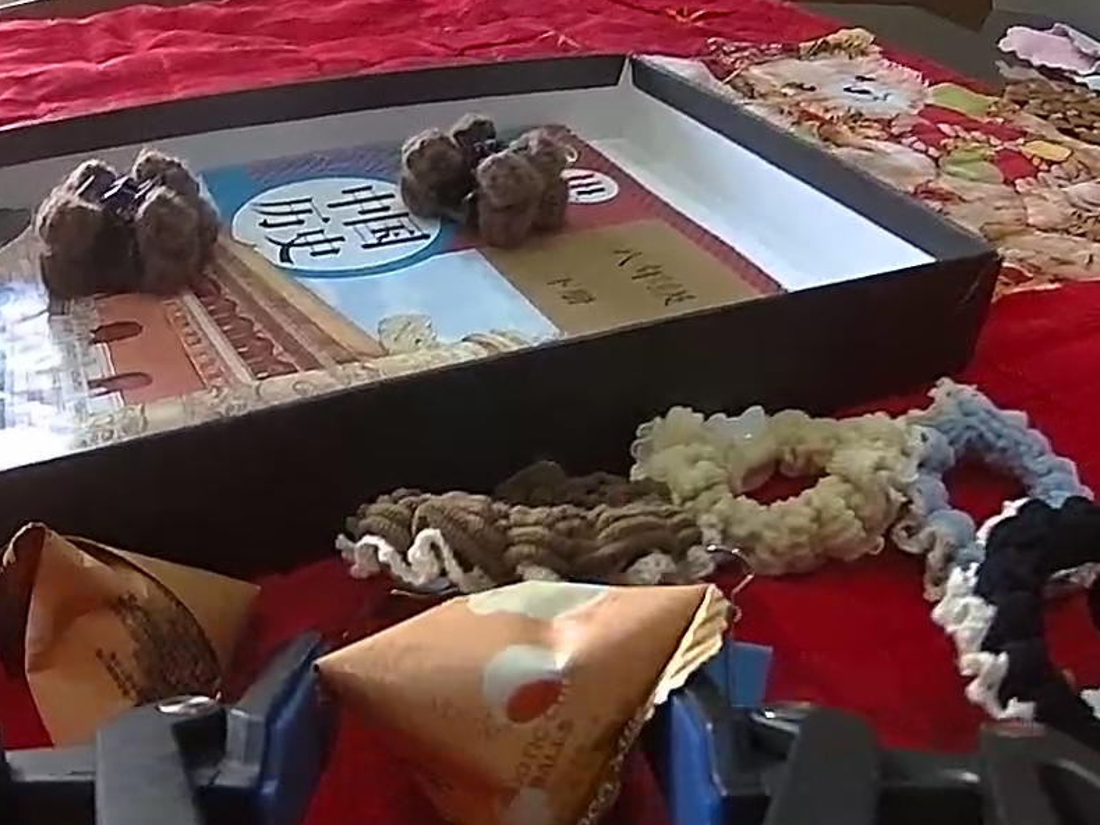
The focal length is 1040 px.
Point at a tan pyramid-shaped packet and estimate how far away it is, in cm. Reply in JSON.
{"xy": [516, 697], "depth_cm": 13.2}
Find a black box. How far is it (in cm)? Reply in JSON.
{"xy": [261, 489], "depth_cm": 20.9}
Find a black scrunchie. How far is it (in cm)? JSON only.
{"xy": [1043, 540], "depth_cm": 18.0}
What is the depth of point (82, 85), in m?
0.49
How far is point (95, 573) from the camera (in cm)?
16.4
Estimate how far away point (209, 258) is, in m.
0.33
